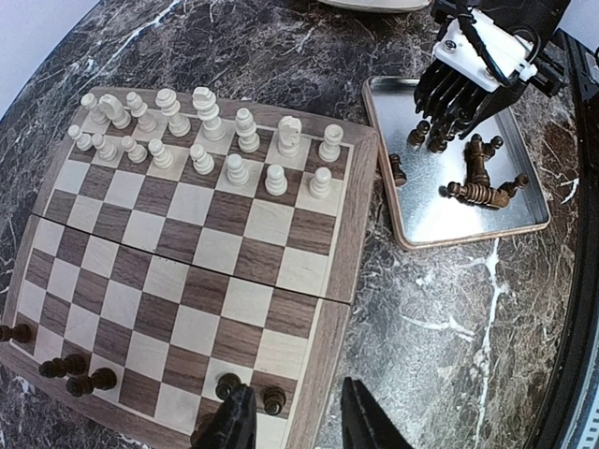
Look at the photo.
**Question:** What planar nudge makes the fingers point straight at the dark pawn at (103, 379)?
**Answer:** left: 13.6 cm; down: 8.7 cm

**Question:** Should the jaws be shifted right to match up with the board at (182, 278)? (yes/no)
**Answer:** no

**Question:** Measured only along the gripper's pointing direction, how far away from the fingertips is the board at (182, 278)?
**Answer:** about 12.0 cm

**Question:** Going 30 cm along the direction the fingers point: short of the grey rectangular tray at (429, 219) still? (yes/no)
**Answer:** no

**Question:** does the tool need to go right to center on the grey rectangular tray
(yes/no)
**Answer:** yes

